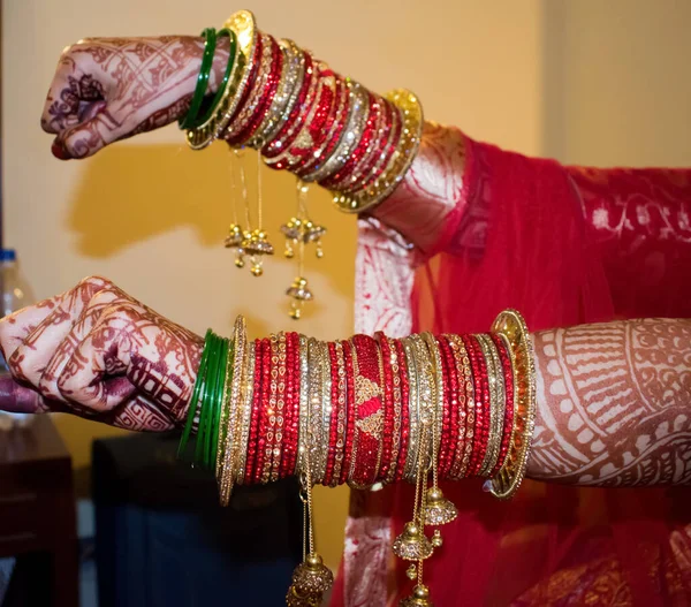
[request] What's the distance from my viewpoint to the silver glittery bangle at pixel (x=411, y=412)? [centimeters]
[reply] 47.4 centimeters.
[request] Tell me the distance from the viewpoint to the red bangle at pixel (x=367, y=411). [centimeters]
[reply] 47.2 centimeters.
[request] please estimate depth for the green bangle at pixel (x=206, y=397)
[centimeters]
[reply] 46.3 centimeters.
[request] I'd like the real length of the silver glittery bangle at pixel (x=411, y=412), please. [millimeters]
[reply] 63 millimeters.
